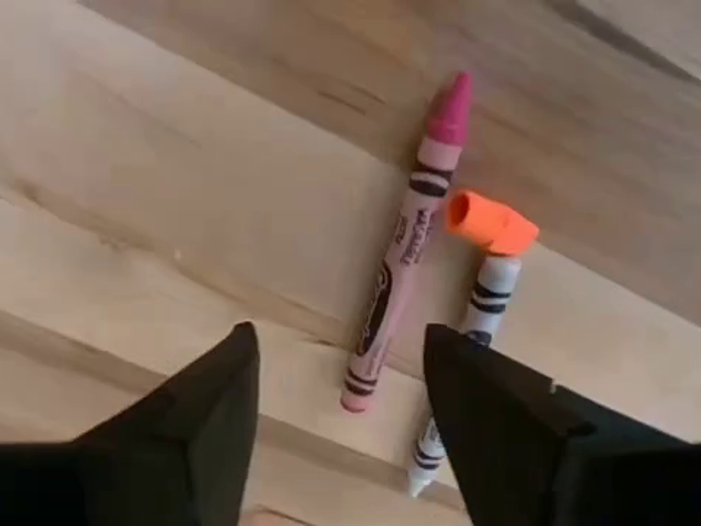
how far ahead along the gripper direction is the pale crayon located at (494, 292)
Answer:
8 mm.
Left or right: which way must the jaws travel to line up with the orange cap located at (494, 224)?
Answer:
Right.
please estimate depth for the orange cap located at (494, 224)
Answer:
104 mm.
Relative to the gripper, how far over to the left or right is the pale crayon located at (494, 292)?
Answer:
Right 35 mm.
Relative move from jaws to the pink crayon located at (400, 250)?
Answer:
Right 13 mm, up 18 mm and forward 12 mm.
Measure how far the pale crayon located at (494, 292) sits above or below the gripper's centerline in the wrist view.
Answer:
Up 9 mm.
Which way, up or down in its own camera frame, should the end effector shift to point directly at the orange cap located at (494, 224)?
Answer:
Up.
